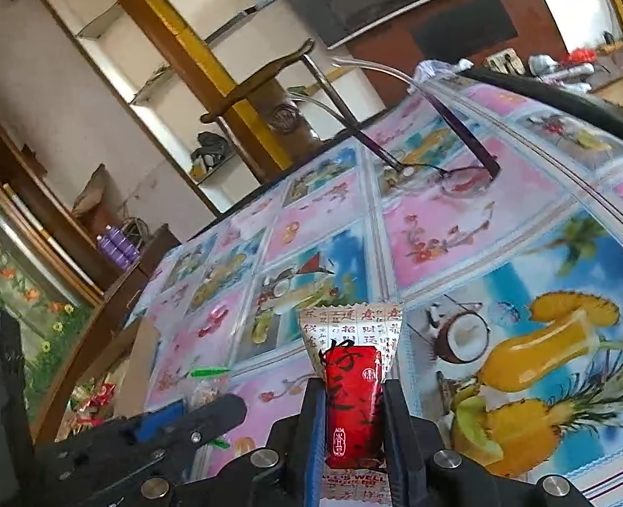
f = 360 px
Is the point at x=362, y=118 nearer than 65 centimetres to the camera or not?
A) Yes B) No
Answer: B
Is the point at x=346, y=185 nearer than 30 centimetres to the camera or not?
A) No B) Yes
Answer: A
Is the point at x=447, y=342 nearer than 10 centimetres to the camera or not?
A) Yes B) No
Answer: B
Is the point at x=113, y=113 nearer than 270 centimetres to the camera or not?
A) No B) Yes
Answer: B
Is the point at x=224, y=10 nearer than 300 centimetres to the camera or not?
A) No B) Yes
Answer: B
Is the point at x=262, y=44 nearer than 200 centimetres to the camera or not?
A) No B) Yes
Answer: B
